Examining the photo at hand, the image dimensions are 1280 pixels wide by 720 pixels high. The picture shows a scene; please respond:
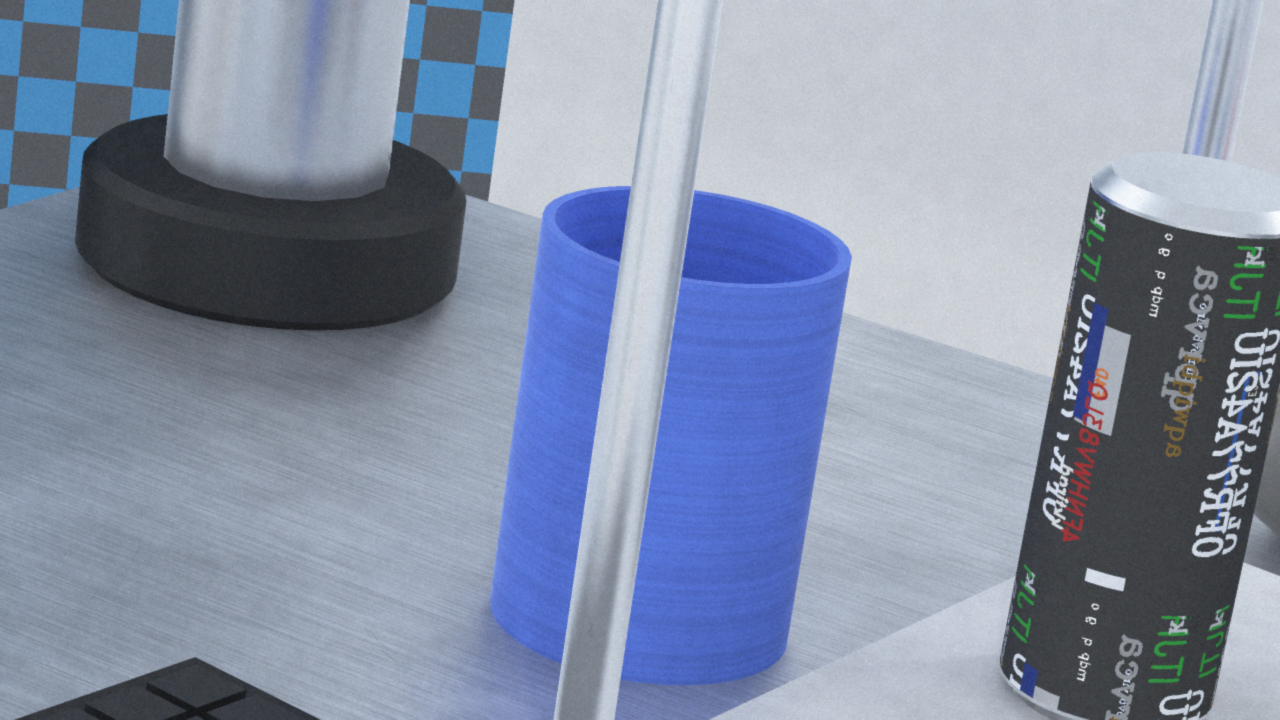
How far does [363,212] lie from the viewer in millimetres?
1096

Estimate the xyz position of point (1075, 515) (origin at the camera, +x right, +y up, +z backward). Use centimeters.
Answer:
(10.3, -3.7, -83.7)

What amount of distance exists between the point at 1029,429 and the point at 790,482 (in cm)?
23.5

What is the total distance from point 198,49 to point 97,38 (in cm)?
196.7

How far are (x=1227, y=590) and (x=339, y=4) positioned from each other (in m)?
0.368

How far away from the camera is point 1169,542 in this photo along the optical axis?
2.725 feet

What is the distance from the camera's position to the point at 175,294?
108.5cm

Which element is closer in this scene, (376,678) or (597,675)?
(597,675)

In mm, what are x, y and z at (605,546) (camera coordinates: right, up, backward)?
(-7, -40, -762)

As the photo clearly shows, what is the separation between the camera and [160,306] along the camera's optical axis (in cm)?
109.3

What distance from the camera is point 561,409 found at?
87.0 centimetres

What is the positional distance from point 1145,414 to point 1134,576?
4.0cm

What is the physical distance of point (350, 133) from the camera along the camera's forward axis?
1099 millimetres

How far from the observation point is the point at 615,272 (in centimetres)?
85.1

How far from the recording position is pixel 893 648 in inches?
34.78

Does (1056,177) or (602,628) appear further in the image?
(1056,177)

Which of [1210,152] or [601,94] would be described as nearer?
[1210,152]
